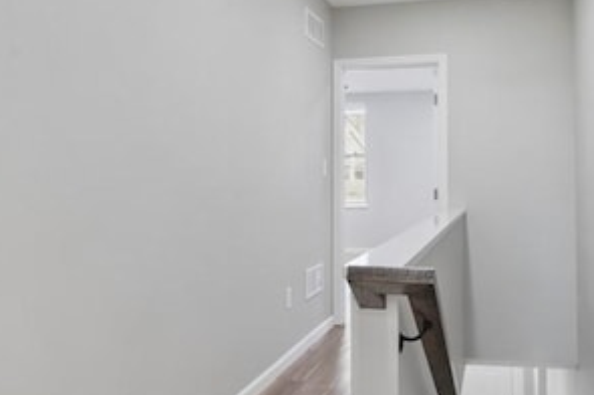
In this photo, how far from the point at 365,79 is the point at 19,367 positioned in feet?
22.7

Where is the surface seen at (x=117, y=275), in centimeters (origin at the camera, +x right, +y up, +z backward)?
(-60, -26, -210)

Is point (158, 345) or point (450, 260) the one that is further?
point (450, 260)

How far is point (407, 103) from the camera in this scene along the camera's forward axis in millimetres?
9085

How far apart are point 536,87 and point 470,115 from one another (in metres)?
0.54

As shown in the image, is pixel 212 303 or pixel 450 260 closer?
pixel 212 303

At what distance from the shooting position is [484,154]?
467 cm

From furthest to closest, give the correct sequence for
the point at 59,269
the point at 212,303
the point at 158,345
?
the point at 212,303
the point at 158,345
the point at 59,269

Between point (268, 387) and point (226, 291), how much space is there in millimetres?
768

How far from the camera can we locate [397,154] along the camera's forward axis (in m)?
9.19

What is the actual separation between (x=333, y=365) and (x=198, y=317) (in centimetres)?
140

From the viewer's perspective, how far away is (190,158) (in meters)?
2.57

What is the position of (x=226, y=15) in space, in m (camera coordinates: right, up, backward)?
(-0.33, 0.87, -2.90)

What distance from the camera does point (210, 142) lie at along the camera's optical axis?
108 inches

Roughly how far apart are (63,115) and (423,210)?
774cm

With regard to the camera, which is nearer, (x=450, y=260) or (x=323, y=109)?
(x=450, y=260)

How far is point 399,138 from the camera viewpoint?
9167mm

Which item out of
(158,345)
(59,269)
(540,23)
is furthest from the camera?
(540,23)

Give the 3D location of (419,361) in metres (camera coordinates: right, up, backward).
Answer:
(0.39, -0.51, -1.86)

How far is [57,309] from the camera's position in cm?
182

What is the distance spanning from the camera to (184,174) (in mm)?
2518

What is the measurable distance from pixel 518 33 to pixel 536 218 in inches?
56.8

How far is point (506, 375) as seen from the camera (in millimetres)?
6948
